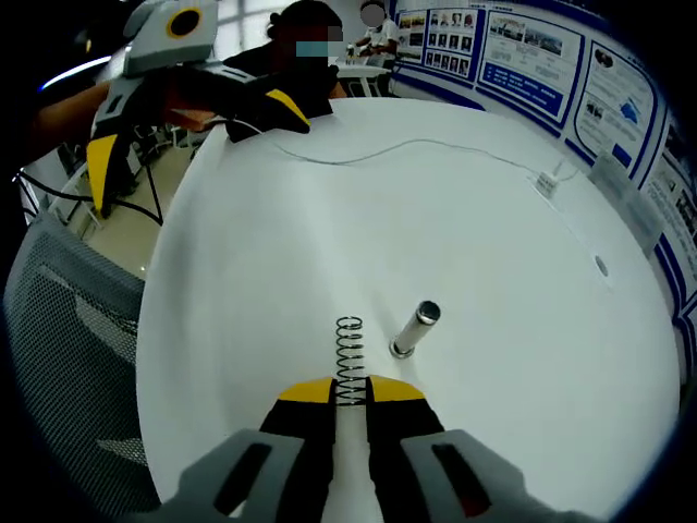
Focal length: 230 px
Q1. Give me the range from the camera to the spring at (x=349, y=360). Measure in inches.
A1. Roughly 5.5 inches from the viewpoint.

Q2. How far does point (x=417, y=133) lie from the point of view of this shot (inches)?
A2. Its depth is about 14.4 inches.

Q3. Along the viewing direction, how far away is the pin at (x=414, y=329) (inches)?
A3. I'd say 4.2 inches.

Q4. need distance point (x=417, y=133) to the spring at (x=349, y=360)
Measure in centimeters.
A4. approx 40.7 centimeters

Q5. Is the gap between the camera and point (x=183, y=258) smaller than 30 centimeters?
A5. yes

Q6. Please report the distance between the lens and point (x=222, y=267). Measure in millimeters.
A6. Point (x=222, y=267) sits about 179 millimeters away.

